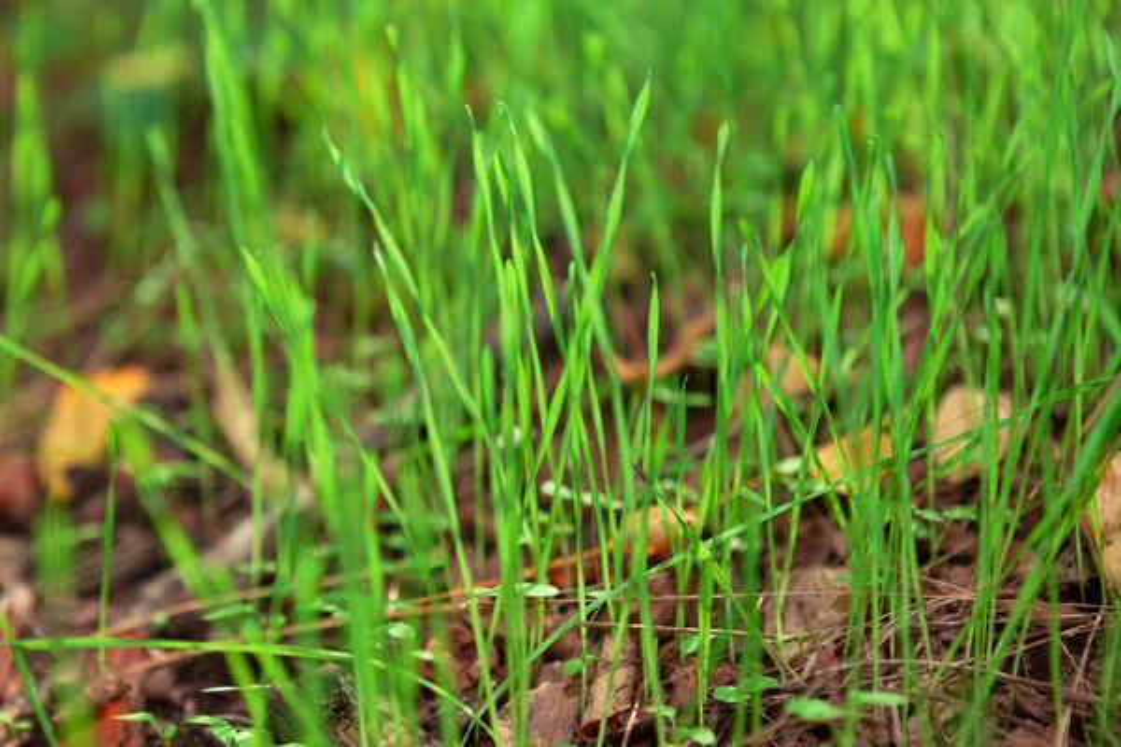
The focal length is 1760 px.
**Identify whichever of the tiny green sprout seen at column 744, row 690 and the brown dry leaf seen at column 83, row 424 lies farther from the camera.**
I'd go with the brown dry leaf.

